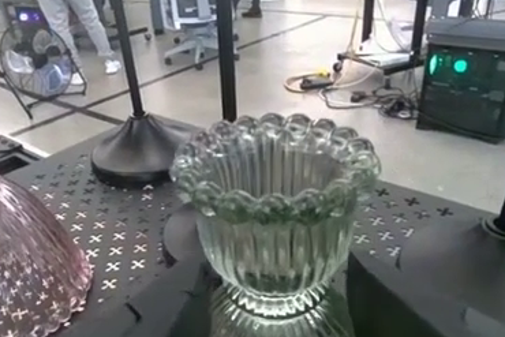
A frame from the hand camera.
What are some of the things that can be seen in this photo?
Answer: There is a ribbed glass vessel, a pink glass piece, a black perforated surface, black posts with round bases, a fan, a wheeled chair, cables and a person's legs.
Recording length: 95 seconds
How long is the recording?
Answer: The recording is 95 seconds long.
Fingertip proximity: the black perforated stand at 109,239 or the point at 137,149?
Answer: black perforated stand
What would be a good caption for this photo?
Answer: A clear ribbed glass vessel with a beaded rim in front of a black perforated surface in a busy workspace.
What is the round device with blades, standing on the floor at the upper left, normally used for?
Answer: Moving air to cool people or a room
